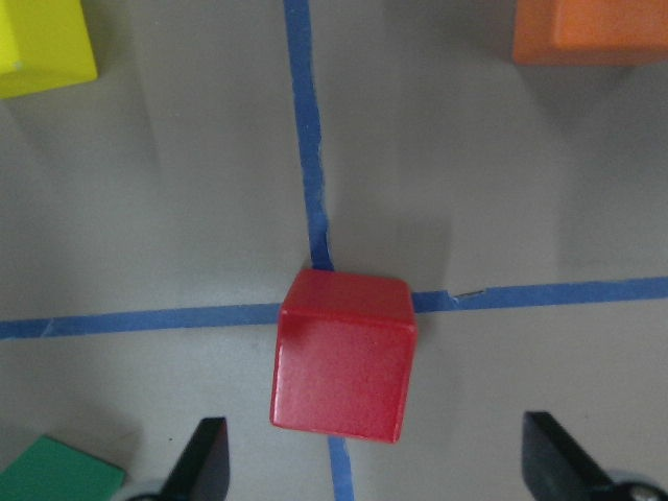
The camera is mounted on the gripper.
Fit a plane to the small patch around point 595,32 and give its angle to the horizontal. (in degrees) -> 6
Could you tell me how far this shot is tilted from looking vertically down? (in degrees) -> 16
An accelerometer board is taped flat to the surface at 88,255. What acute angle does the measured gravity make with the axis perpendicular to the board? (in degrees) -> 0
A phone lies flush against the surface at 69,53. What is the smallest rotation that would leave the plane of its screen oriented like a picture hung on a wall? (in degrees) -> 5
